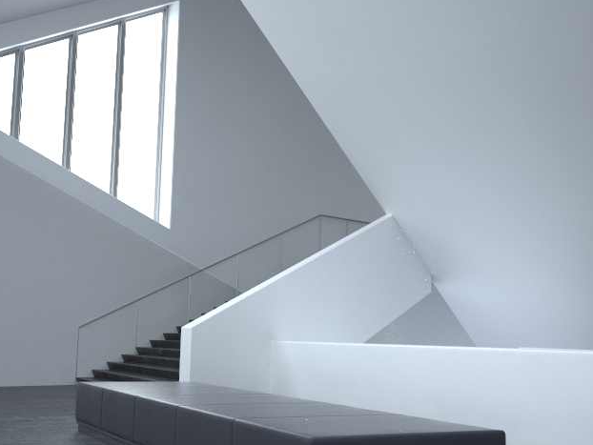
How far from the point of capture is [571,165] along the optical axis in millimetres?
10930

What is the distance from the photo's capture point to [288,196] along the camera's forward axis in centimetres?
2352

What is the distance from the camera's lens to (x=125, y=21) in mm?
20865

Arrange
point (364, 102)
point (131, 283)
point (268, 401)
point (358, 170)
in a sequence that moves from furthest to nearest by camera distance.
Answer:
point (131, 283) → point (358, 170) → point (364, 102) → point (268, 401)

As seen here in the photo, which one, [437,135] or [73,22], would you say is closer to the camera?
[437,135]

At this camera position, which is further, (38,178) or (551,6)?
(38,178)

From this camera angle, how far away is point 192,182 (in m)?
21.3

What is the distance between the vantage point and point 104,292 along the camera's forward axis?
19272 mm

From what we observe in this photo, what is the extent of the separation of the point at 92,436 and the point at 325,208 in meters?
15.7

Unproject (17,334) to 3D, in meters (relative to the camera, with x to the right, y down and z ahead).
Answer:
(-5.87, 2.37, 17.76)

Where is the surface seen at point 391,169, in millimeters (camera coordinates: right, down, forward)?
(1739, -979, 15513)

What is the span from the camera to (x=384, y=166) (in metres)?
15.6

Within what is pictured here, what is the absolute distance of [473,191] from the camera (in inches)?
539

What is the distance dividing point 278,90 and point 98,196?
6623 millimetres

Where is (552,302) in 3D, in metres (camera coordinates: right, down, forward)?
(4.52, 1.41, 14.94)

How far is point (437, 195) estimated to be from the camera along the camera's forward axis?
14.9 meters

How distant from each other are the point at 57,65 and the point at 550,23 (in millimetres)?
13512

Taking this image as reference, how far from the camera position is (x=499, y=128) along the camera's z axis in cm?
1153

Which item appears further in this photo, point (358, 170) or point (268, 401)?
point (358, 170)

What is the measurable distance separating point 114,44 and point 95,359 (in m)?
7.66

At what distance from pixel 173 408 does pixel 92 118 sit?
14211 mm

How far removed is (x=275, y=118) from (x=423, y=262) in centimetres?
713

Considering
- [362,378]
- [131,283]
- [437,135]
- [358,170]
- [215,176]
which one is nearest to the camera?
[362,378]
